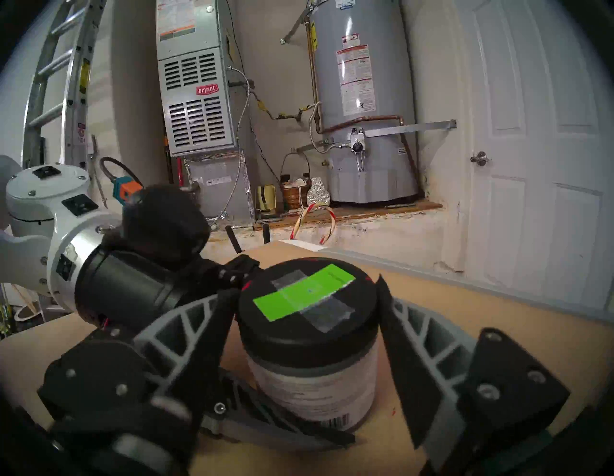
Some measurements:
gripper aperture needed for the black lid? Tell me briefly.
That'd be about 59 mm.
